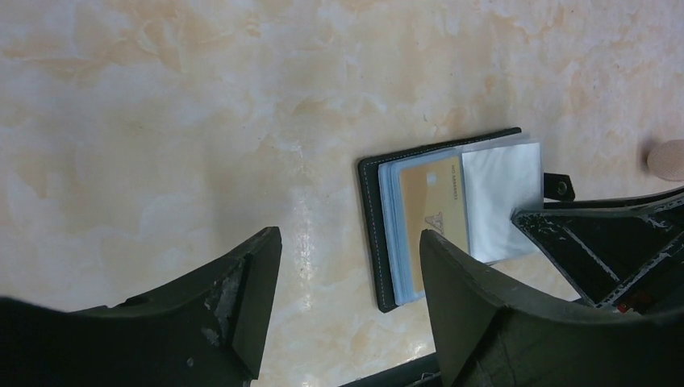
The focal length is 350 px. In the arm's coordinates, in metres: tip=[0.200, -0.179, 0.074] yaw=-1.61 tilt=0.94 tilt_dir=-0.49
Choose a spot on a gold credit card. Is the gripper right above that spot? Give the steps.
Gold credit card: pixel (431, 181)
Going straight down, the gripper lands at: (294, 221)
Error right in the picture ≈ 0.092 m
Error up in the picture ≈ 0.023 m
Picture right, in the arm's axes = (cos(yaw), sin(yaw)) = (cos(-1.61), sin(-1.61)) = (-0.039, -0.999)
Picture up, in the arm's axes = (-sin(yaw), cos(yaw)) = (0.999, -0.039)
Move = error right × picture right + error up × picture up = 0.092 × (-0.039, -0.999) + 0.023 × (0.999, -0.039) = (0.019, -0.093) m
Goal = tip + move = (0.200, -0.179) + (0.019, -0.093) = (0.219, -0.272) m
Distance to move = √(0.019² + (-0.093)²) = 0.095 m
Lined up (within 0.02 m)? 0.095 ≥ 0.02, so no
